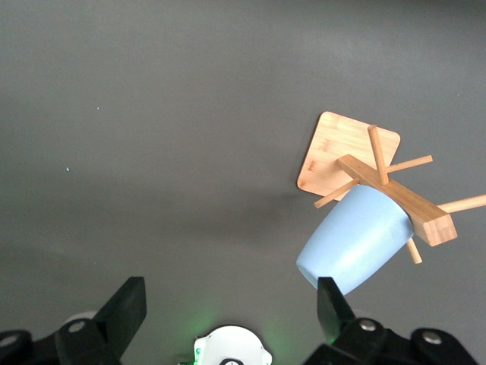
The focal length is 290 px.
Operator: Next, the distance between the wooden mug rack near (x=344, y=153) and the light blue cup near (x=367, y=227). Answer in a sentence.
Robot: It comes to 32.0 centimetres.
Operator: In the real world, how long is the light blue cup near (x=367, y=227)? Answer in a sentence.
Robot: I'd say 11.3 centimetres.
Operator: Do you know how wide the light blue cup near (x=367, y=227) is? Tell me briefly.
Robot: Around 6.9 centimetres, I'd say.
